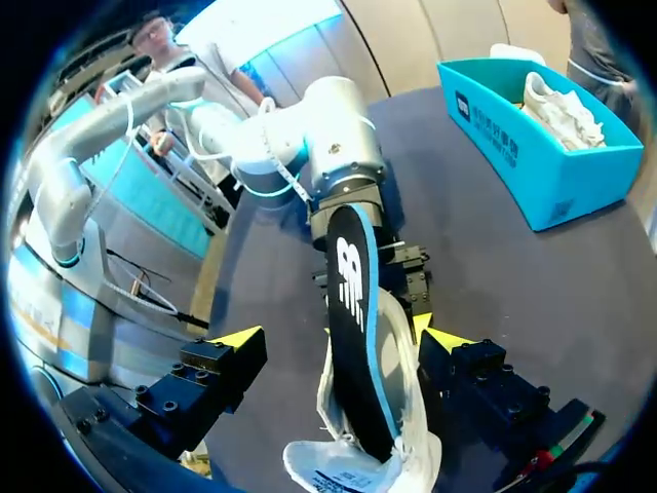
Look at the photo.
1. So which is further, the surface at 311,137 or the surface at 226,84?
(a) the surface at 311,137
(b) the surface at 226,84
(b) the surface at 226,84
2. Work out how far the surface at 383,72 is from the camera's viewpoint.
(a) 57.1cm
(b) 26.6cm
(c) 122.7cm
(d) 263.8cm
(c) 122.7cm
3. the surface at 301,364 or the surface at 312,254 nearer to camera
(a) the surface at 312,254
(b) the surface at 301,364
(b) the surface at 301,364
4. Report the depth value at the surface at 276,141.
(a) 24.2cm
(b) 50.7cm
(a) 24.2cm
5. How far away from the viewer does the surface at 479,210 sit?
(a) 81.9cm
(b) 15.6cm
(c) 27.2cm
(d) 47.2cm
(c) 27.2cm
